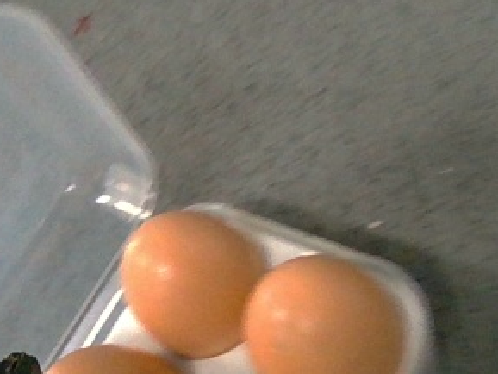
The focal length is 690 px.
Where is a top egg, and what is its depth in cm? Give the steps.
Position in the image: (190, 271)
Endpoints: (165, 346), (210, 216)
Size in pixels = sqrt((210 - 165)^2 + (346 - 216)^2) = 138 px
Physical size: about 4.1 cm
Distance = focal length * physical size / size in pixels = 690 * 4.1 / 138 = 20.5 cm
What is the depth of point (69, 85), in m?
0.189
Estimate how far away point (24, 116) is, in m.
0.191
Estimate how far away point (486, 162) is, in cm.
23.0
